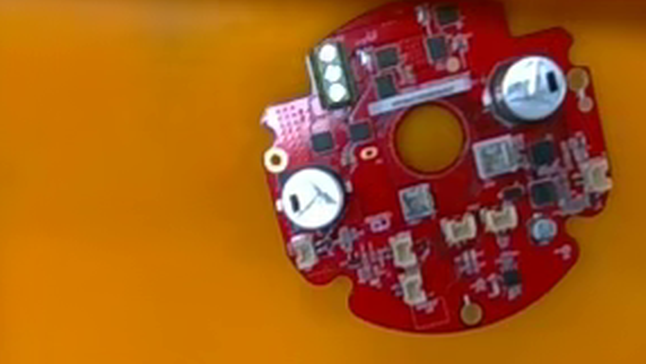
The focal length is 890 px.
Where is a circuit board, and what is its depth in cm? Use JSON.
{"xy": [531, 143], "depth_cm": 23.9}
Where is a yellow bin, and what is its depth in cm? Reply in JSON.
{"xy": [50, 353], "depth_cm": 27.4}
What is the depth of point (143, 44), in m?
0.242
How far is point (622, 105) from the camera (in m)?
0.244
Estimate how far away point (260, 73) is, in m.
0.244
